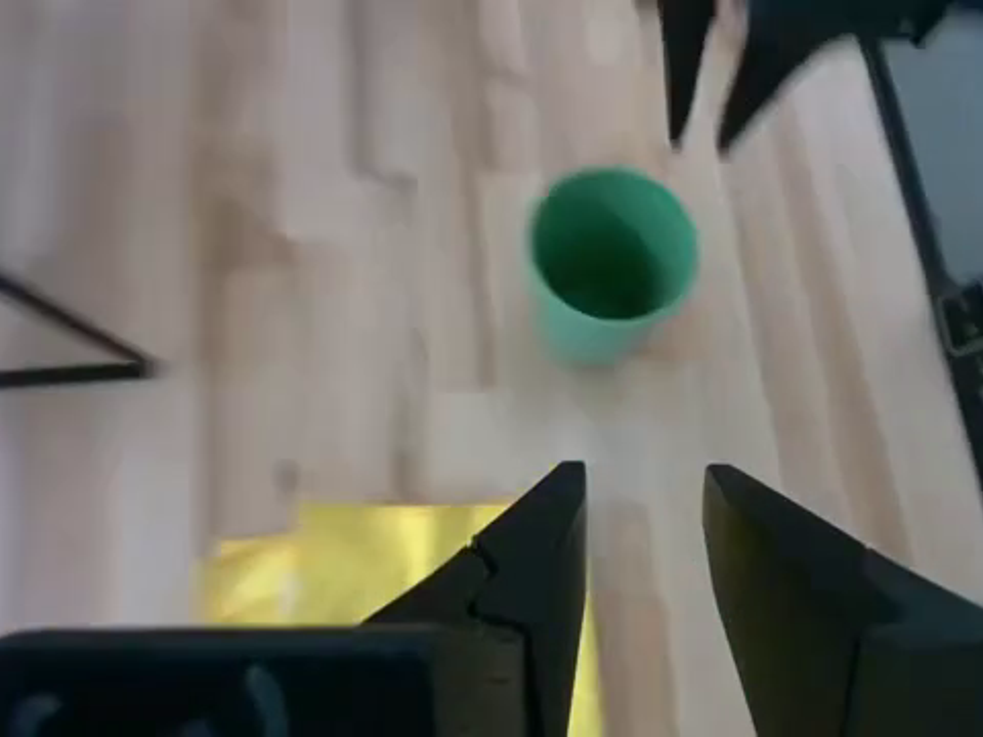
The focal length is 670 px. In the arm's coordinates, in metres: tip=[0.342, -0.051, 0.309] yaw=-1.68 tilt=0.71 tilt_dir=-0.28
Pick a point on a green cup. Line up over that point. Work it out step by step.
Green cup: pixel (615, 256)
Going straight down, the gripper lands at: (535, 584)
Offset right in the picture ≈ 0.043 m
Offset up in the picture ≈ 0.194 m
Picture right, in the arm's axes = (cos(yaw), sin(yaw)) = (cos(-1.68), sin(-1.68)) = (-0.109, -0.994)
Picture up, in the arm's axes = (-sin(yaw), cos(yaw)) = (0.994, -0.109)
Move = offset right × picture right + offset up × picture up = 0.043 × (-0.109, -0.994) + 0.194 × (0.994, -0.109) = (0.188, -0.064) m
Target = tip + move = (0.342, -0.051) + (0.188, -0.064) = (0.530, -0.115) m
Length of the move = √(0.188² + (-0.064)²) = 0.199 m
Lined up before moving (within 0.02 m)? 0.199 ≥ 0.02, so no
